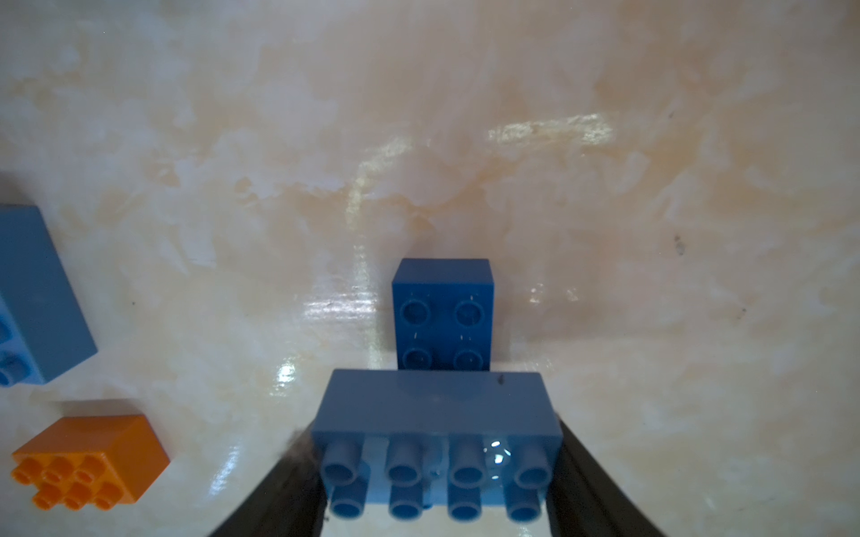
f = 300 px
Q1. how far do I still have to push forward to be even with the dark blue brick located at x=442, y=315
In millimeters, please. Tell me briefly.
A1. About 15 mm, forward only.

Q2. Is the dark blue brick located at x=442, y=315 left or right of the gripper, and by how much (millimeters)? Tell me briefly.
A2. My estimate is 3 mm to the right.

